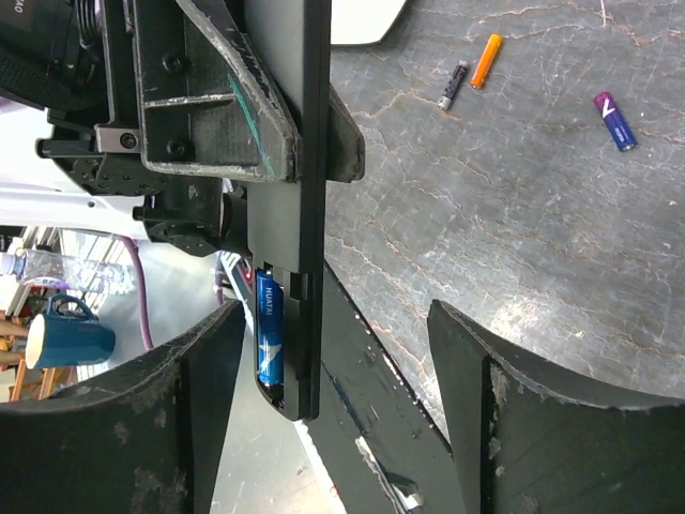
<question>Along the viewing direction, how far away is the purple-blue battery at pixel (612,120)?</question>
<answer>Approximately 271 millimetres.</answer>
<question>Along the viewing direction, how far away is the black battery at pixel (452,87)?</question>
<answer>Approximately 360 millimetres.</answer>
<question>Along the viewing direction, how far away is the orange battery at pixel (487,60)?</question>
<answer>Approximately 342 millimetres.</answer>
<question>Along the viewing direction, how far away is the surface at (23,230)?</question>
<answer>Approximately 1221 millimetres.</answer>
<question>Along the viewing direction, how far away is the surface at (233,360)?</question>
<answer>Approximately 133 millimetres.</answer>
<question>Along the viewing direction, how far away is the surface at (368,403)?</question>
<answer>Approximately 364 millimetres.</answer>
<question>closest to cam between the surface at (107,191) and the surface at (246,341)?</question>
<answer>The surface at (107,191).</answer>
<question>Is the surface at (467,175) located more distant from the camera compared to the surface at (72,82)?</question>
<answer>Yes.</answer>
